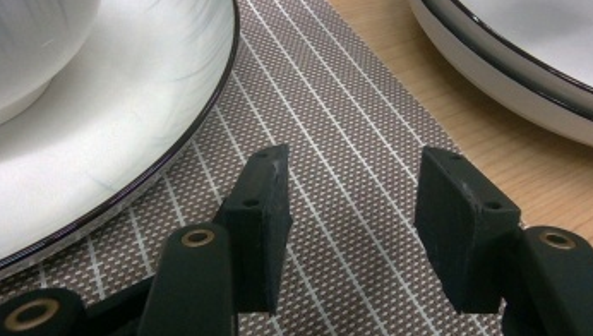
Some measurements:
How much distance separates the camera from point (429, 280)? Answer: ~110 mm.
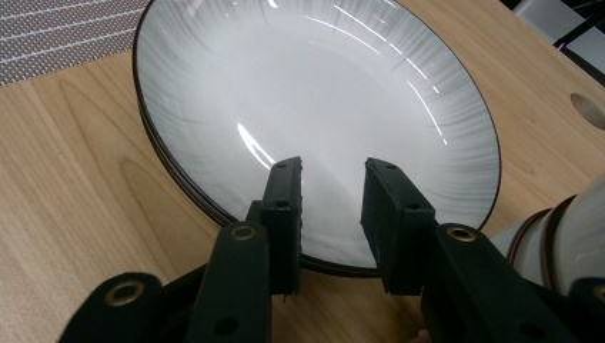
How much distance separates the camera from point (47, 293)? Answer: ~104 mm.
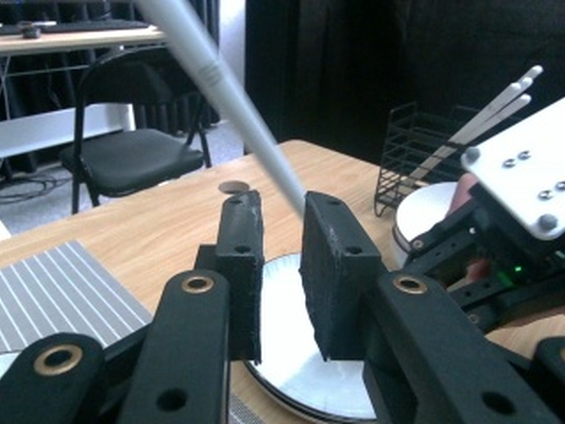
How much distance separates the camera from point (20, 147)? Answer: ~1641 mm.
